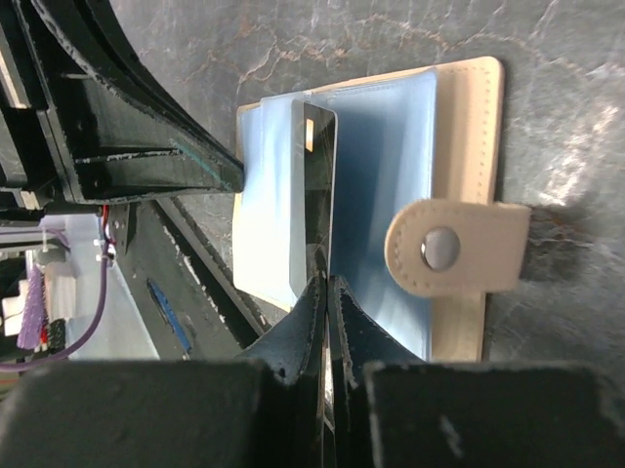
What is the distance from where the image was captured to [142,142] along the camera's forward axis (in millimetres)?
212

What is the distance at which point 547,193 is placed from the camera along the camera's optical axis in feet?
0.36

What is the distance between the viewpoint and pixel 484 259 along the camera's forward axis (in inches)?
4.16

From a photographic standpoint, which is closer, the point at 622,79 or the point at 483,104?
the point at 622,79

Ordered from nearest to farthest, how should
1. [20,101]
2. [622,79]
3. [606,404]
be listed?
[606,404] → [622,79] → [20,101]

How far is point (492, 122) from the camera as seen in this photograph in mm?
118

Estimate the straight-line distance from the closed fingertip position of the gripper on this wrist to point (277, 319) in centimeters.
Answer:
8.4

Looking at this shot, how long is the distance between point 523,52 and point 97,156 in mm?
191

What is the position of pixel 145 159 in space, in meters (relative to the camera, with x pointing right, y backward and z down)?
(-0.084, -0.217, -0.038)

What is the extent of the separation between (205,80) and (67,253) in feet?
2.11

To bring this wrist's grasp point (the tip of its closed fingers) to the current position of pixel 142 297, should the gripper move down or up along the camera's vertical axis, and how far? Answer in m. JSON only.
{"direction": "down", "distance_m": 0.044}

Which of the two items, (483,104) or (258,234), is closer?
(483,104)

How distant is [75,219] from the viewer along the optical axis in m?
0.70

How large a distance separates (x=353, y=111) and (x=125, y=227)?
33.2cm

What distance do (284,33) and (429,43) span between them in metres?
0.09

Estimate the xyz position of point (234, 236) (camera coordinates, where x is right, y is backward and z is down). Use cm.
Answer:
(-4.3, -24.1, 0.1)

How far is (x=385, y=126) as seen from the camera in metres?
0.15

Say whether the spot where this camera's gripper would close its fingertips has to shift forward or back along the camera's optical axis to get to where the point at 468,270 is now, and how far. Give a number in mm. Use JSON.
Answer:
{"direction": "back", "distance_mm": 44}

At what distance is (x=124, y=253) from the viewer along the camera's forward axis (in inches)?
17.58

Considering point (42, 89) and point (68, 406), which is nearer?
point (68, 406)

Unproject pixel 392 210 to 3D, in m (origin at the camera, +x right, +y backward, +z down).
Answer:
(0.028, -0.146, -0.008)

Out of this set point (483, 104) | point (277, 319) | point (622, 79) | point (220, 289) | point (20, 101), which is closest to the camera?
point (622, 79)

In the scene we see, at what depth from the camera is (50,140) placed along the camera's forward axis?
20.0 centimetres

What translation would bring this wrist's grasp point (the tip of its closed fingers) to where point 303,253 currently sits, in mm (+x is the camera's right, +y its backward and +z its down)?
(-9, -25, -10)

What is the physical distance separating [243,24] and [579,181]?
19.5 cm

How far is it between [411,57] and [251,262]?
0.427ft

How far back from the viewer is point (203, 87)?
0.918 ft
